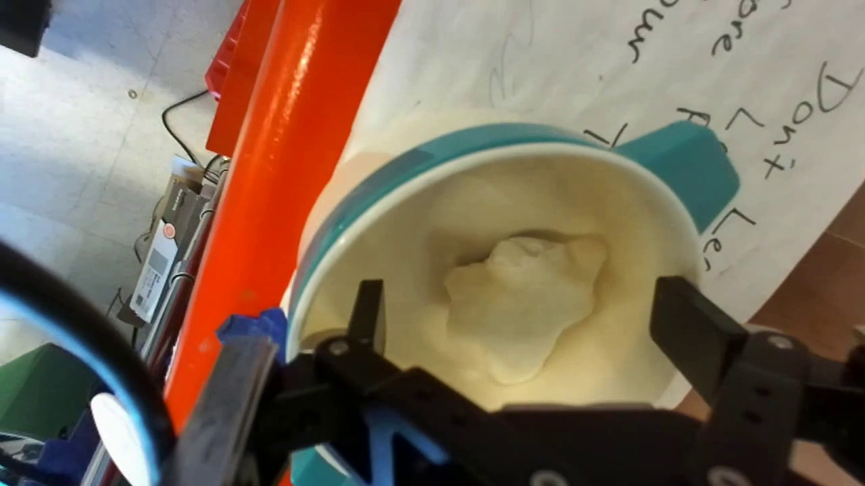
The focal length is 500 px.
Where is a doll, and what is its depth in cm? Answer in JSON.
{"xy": [524, 304], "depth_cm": 18.6}
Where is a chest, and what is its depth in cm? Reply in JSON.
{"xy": [269, 183], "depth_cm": 17.6}
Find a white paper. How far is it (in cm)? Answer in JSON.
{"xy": [446, 75], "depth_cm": 16.2}
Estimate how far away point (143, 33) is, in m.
1.028
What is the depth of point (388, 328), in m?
0.183
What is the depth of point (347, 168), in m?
0.171
